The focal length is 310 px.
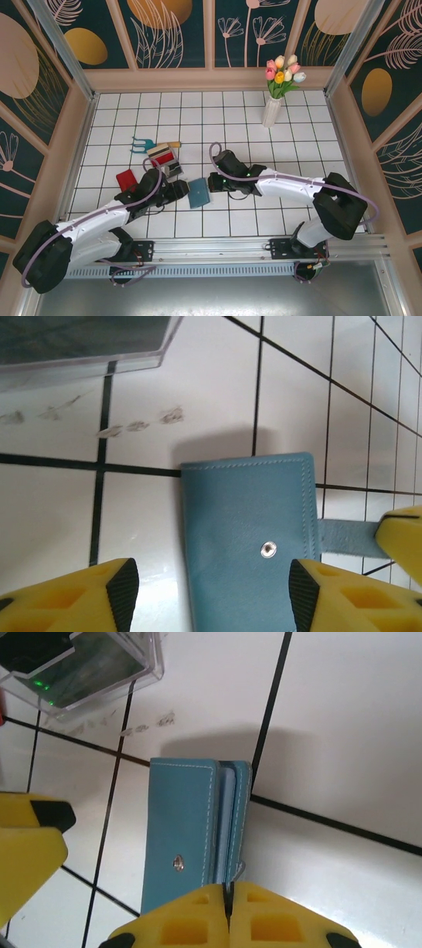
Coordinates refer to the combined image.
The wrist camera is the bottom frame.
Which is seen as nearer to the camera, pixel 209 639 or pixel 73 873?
pixel 209 639

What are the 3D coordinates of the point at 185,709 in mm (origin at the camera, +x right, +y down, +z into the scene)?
(-15, -49, 183)

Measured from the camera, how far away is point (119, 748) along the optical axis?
212 mm

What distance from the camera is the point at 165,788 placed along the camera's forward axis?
15.3cm

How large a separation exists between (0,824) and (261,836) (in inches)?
5.46

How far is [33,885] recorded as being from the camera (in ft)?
0.408

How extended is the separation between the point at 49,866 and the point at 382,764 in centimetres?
15.1

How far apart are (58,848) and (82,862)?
0.348 ft

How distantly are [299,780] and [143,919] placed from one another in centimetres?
10.5

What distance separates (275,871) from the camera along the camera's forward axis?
0.157 metres

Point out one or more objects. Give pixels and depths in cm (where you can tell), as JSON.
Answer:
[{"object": "card holder", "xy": [184, 824], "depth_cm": 14.4}, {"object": "clear plastic rack", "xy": [77, 653]}]

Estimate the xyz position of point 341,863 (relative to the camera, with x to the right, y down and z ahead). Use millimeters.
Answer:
(61, 34, 140)

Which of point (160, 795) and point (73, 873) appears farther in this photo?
point (73, 873)

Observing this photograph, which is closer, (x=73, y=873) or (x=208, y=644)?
(x=208, y=644)

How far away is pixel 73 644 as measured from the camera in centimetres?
16.8

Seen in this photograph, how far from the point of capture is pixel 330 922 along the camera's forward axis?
65 mm

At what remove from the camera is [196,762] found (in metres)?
0.134

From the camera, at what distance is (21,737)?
0.271m
